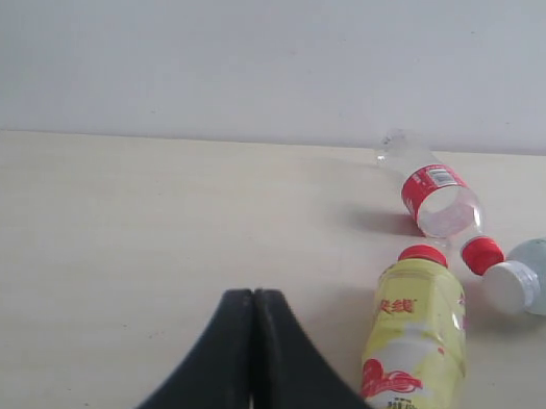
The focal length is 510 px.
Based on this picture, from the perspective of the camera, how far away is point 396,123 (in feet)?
2.382

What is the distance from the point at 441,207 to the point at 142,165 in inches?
13.17

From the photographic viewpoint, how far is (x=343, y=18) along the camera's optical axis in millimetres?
631

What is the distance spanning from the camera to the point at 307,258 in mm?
481

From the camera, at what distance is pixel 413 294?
361 mm

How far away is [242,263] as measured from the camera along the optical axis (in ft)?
1.518

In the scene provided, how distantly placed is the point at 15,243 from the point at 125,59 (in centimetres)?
27.3

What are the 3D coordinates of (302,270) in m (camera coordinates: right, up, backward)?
(0.027, -0.059, -0.466)

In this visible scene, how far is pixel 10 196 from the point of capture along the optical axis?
1.678 feet

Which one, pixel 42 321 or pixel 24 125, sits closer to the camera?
pixel 42 321

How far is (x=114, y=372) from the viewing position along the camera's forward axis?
1.135ft

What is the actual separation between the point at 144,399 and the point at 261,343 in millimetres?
270

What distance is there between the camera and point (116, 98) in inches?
25.20

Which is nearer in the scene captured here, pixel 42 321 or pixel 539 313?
pixel 42 321

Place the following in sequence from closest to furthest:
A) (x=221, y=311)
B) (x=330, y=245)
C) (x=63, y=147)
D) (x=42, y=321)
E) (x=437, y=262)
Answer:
(x=221, y=311), (x=42, y=321), (x=437, y=262), (x=330, y=245), (x=63, y=147)

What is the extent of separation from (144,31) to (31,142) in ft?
0.635

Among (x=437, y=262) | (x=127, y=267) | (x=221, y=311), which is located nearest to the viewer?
(x=221, y=311)

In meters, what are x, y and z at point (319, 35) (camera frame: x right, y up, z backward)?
(0.058, 0.210, -0.638)

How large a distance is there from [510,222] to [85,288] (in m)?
0.455

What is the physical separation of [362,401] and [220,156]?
0.583m

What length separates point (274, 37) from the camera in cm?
63.0

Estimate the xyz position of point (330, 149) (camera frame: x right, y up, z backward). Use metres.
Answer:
(0.079, 0.076, -0.706)

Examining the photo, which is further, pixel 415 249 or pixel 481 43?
pixel 481 43
